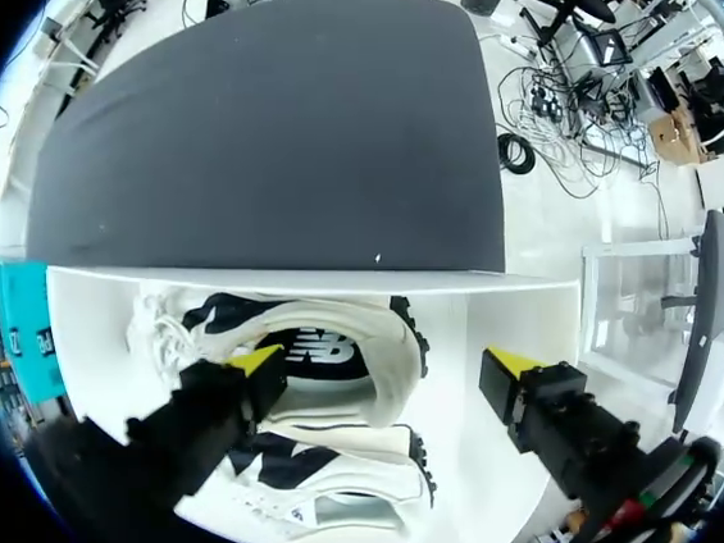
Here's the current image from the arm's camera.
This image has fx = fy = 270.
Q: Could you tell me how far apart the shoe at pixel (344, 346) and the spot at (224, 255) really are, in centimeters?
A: 14.7
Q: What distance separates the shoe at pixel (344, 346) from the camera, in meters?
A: 0.197
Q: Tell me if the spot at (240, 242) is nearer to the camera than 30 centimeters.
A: yes
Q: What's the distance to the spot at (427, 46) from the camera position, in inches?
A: 8.9
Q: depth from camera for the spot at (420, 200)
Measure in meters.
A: 0.232
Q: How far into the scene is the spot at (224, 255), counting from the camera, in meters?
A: 0.241
